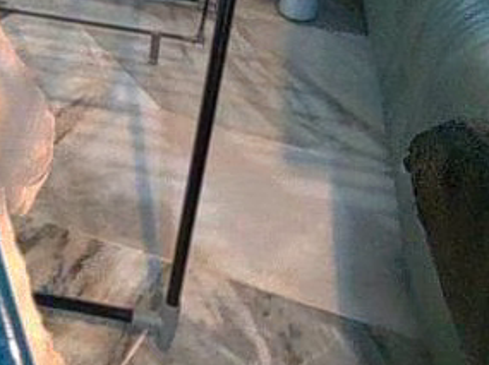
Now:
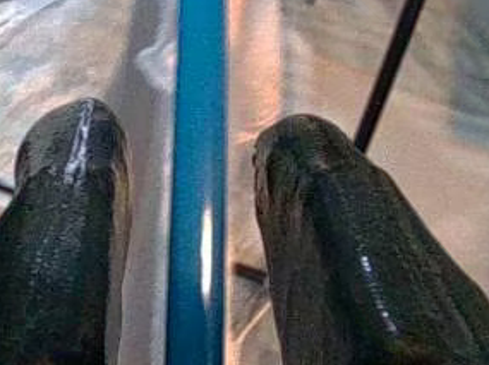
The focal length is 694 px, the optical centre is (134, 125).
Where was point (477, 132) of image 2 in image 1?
[309, 162]
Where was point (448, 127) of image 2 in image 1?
[285, 160]
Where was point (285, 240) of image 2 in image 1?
on the gripper
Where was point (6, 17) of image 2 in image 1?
out of view
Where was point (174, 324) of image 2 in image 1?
on the gripper
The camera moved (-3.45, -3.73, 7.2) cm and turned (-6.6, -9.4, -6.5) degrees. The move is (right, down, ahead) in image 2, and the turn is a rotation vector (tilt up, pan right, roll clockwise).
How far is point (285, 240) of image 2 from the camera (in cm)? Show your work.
Same point in image 1: it moves with the camera, so can't triangulate
Depth by eye ≈ 8.7 cm
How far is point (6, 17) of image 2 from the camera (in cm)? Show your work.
Same point in image 1: out of view, so can't triangulate
Depth by eye ≈ 121.1 cm
